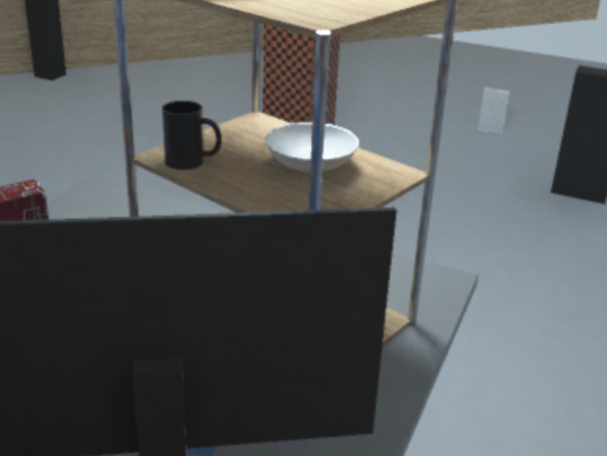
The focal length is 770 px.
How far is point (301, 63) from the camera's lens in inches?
104.04

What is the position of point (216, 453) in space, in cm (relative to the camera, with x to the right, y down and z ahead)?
(-12.8, 32.9, 114.2)

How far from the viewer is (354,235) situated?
84.7 centimetres

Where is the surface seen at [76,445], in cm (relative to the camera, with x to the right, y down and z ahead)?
(-27.4, 26.2, 93.9)

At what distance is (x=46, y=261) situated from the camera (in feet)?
2.650

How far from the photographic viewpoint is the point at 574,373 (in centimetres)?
231.4

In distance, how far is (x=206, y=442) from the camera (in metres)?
0.968

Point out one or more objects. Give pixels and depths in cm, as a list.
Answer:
- mug (186, 134): 122.7 cm
- bowl (301, 145): 133.7 cm
- monitor (147, 353): 88.6 cm

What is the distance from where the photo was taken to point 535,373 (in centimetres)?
230.7

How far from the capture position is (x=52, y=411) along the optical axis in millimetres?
908

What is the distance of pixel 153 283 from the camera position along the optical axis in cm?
84.1
